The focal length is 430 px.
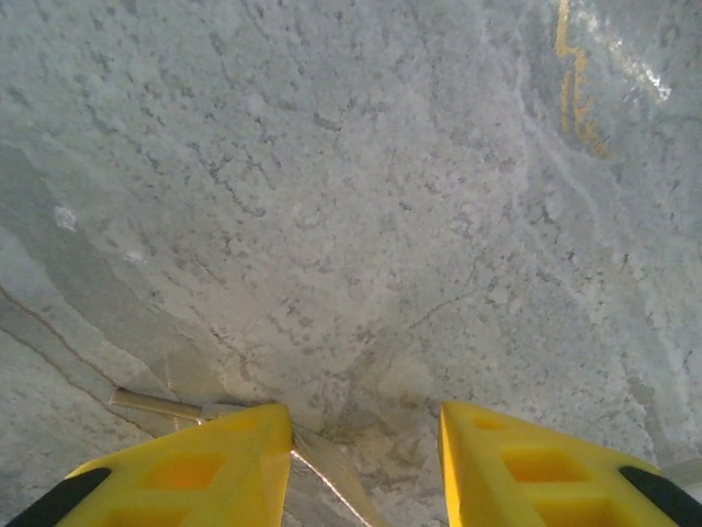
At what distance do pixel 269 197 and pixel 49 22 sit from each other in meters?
0.04

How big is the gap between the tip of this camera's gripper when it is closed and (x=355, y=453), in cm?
1.1

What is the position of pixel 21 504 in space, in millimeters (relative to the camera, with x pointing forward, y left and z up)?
(89, 70, -50)

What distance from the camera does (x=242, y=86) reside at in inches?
2.79

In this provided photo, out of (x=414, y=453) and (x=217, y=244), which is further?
(x=414, y=453)

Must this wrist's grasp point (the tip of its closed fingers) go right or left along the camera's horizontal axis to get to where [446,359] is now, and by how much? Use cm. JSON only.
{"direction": "right", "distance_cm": 1.9}

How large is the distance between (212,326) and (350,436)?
1.60 inches

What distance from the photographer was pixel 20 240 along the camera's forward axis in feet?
0.24

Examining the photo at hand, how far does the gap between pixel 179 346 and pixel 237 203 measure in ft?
0.10

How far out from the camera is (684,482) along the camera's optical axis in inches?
4.87

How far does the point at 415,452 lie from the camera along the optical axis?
0.337ft

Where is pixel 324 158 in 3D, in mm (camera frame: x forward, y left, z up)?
(77, 6, 19)

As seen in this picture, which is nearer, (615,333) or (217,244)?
(217,244)

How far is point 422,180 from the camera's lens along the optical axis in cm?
8.1

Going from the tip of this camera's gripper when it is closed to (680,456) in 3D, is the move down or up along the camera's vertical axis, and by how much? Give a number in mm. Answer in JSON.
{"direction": "down", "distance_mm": 19}

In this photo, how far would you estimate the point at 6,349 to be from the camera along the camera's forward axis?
0.08 meters

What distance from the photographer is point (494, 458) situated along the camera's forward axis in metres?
0.07

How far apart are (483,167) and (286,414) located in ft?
0.21

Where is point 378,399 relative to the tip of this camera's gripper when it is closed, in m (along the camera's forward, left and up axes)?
(0.003, -0.004, 0.005)

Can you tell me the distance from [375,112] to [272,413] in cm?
5.9

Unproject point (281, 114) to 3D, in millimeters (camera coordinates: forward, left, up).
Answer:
(73, 13, 26)

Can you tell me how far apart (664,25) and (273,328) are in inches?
3.69

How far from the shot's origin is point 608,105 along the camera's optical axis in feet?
0.27

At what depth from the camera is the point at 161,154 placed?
0.237 ft
